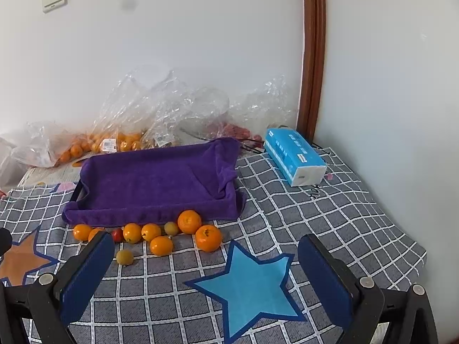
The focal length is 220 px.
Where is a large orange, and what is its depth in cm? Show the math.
Pixel: (188, 220)
Edge pixels: (182, 230), (196, 212)
Span in pixels = sqrt((196 - 182)**2 + (230 - 212)**2) = 23 px
Real span ~ 3.9 cm
Depth = focal length * real span / span in pixels = 220 * 3.9 / 23 = 37.3 cm
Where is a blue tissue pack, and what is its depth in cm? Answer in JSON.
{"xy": [298, 161], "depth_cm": 40.9}
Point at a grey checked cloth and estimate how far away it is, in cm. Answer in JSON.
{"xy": [147, 332], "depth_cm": 21.9}
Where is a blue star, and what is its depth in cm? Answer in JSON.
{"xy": [251, 290], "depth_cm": 26.5}
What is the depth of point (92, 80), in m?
0.55
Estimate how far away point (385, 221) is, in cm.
35.7
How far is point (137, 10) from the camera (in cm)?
46.1
